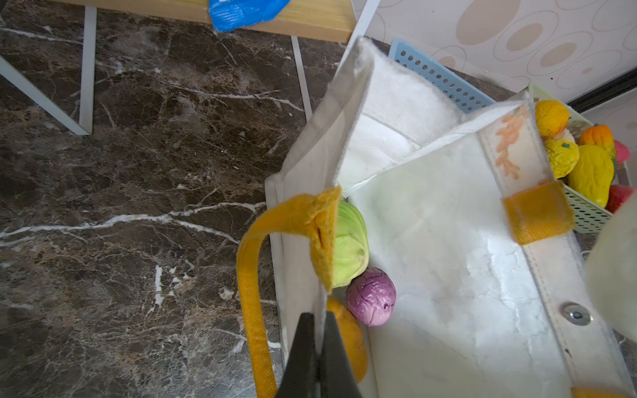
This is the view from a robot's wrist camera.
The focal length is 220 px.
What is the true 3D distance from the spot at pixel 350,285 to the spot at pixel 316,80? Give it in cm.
32.2 cm

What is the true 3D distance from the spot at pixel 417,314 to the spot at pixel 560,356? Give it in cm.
11.2 cm

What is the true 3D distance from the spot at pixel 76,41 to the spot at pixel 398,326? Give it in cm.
52.9 cm

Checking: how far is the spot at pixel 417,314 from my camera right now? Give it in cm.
25.6 cm

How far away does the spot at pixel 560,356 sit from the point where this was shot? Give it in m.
0.173 m

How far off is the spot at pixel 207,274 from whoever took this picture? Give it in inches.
10.4 in

